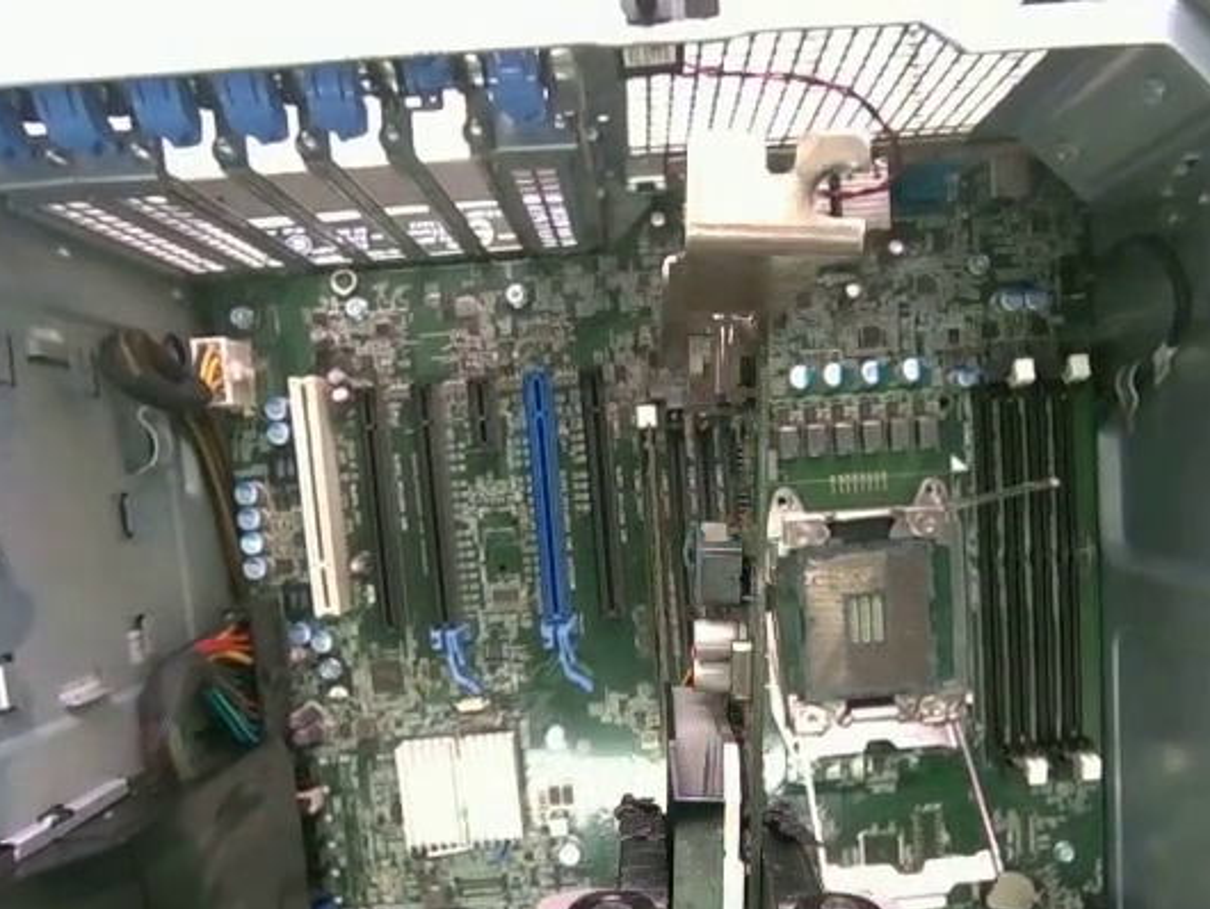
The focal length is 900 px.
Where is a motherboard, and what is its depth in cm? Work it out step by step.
Position in the image: (498, 515)
Opposite edges: (284, 606), (1094, 546)
Span in the image = sqrt((1094 - 284)**2 + (606 - 546)**2) = 812 px
Physical span ~ 30.5 cm
Distance = focal length * physical span / span in the image = 900 * 30.5 / 812 = 33.8 cm
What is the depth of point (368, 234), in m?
0.285
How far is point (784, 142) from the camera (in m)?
0.286
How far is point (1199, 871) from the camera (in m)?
0.289
